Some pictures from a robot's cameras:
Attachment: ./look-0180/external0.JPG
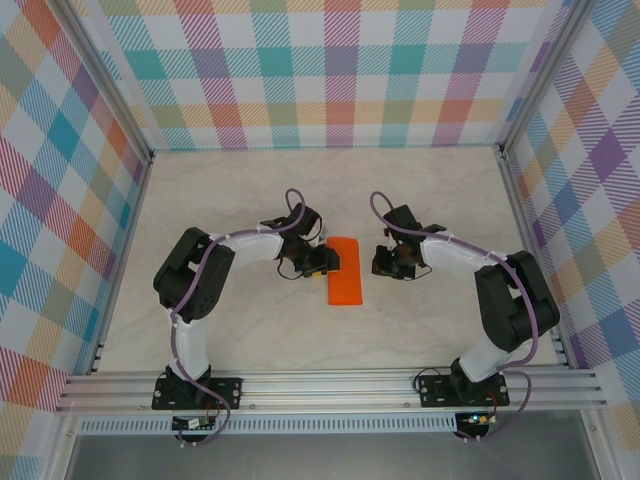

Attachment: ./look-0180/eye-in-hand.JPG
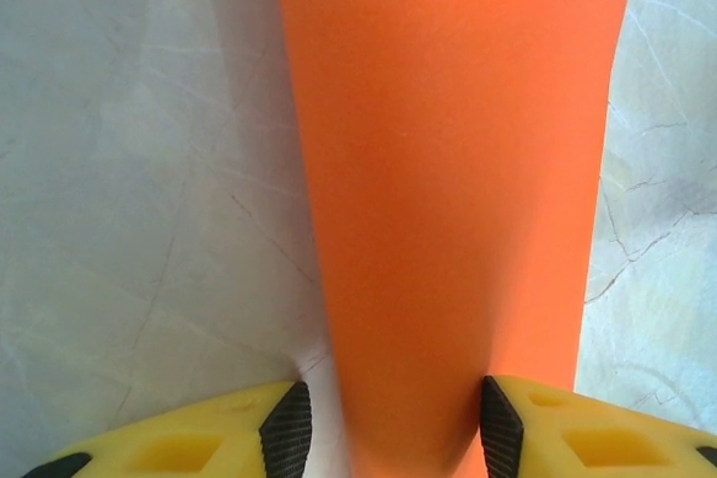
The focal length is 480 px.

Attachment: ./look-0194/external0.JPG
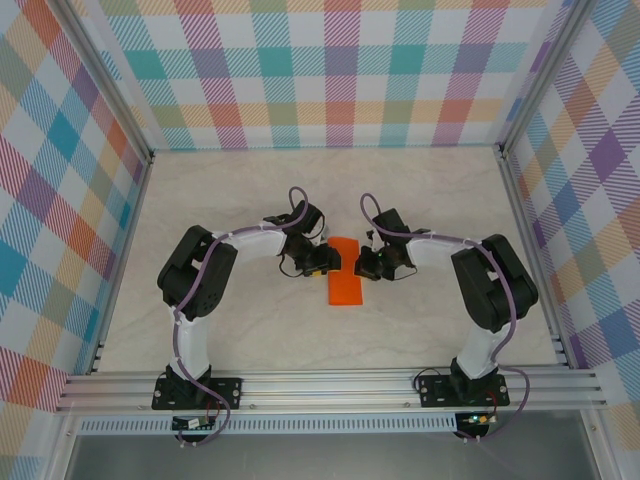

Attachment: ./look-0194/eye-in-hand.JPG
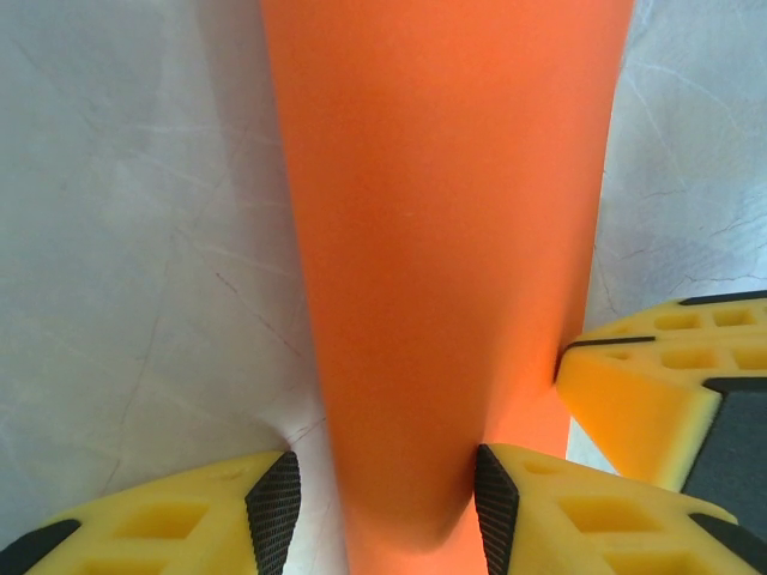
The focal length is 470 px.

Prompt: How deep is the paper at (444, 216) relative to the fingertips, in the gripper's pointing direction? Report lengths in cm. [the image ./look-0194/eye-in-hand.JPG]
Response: 1.0 cm ahead.

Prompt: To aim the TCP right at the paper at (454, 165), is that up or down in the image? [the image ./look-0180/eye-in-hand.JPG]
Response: Should be up.

